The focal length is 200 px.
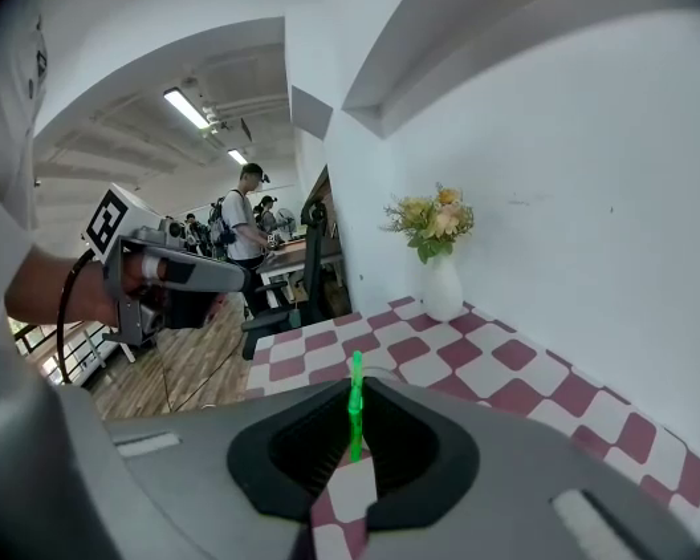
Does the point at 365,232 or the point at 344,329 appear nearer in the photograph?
the point at 344,329

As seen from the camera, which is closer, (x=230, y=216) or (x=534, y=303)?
(x=534, y=303)

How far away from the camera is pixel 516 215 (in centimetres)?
31.8

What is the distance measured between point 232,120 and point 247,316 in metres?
2.988

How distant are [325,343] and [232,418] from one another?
454 mm

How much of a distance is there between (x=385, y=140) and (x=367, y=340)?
789 mm

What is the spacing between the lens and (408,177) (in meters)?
0.660

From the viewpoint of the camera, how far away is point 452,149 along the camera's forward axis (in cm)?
42.6

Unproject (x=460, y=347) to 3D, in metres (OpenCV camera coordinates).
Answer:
(0.238, 0.146, 0.384)

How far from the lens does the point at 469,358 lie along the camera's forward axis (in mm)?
347

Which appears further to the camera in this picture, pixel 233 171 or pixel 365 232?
pixel 233 171

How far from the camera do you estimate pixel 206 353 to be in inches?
71.63

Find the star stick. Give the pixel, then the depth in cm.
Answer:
(357,404), 9.4 cm

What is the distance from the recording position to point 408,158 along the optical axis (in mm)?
626

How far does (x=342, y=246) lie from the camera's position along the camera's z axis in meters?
1.187

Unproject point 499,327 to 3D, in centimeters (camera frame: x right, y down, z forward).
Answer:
(35.7, 11.4, 40.2)

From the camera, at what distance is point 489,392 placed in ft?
0.877

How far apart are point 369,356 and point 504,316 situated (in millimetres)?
342
